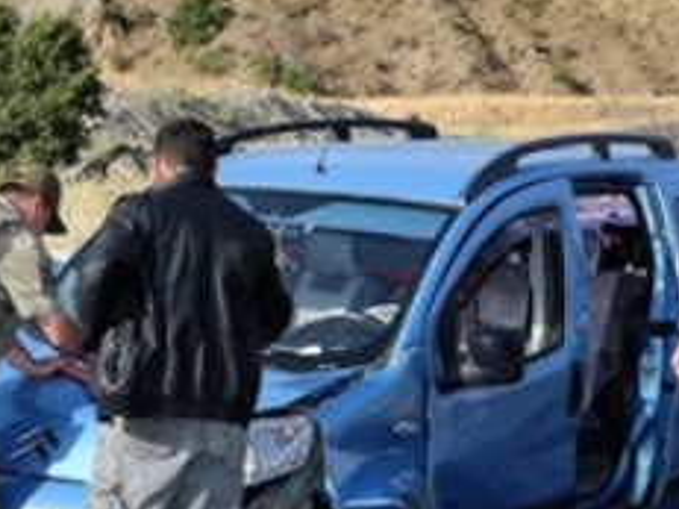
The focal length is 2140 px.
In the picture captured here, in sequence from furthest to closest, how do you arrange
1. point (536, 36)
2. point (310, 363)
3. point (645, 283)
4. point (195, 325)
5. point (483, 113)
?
point (536, 36)
point (483, 113)
point (645, 283)
point (310, 363)
point (195, 325)

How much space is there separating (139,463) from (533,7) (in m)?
74.6

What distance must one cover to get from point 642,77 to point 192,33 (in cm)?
1716

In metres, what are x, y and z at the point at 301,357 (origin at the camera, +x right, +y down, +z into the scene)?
(-0.13, 0.36, 7.52)

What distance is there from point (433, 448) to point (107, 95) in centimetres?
4115

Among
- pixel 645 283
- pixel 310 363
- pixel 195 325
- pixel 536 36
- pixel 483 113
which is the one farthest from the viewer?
pixel 536 36

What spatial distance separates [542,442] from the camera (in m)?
8.03

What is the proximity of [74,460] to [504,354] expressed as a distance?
160 cm

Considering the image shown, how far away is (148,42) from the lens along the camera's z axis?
73.7 m

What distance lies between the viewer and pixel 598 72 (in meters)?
78.0

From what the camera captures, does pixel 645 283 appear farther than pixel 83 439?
Yes

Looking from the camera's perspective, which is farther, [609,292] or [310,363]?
[609,292]

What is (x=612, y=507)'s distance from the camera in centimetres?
861

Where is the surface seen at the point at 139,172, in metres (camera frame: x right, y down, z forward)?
(-2.42, -0.99, 25.91)

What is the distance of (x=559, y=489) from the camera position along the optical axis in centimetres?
819

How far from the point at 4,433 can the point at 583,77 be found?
71039mm

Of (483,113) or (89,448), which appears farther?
(483,113)

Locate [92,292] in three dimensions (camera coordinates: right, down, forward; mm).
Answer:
(-726, 112, 6289)

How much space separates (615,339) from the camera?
8.85 metres

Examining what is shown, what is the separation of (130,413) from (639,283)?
10.5 feet

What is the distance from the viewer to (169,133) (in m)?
6.51

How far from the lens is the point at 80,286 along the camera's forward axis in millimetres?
6316

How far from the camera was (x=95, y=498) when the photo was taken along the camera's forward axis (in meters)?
6.44
